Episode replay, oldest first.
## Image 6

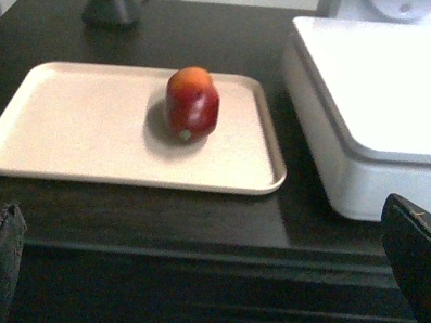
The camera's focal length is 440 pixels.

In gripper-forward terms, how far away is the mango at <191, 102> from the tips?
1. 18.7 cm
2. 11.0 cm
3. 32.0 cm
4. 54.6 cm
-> 3
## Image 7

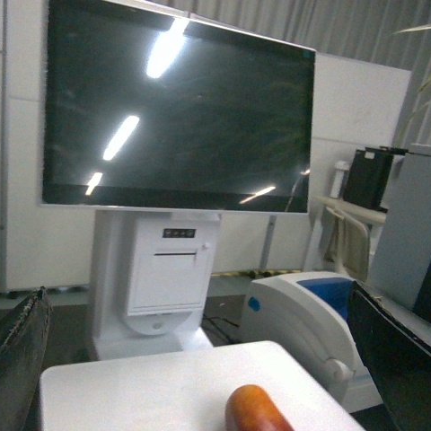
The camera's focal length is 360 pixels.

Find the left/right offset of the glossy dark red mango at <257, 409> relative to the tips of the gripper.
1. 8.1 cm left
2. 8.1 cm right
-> 2
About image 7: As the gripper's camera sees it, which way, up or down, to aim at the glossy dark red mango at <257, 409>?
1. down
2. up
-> 1
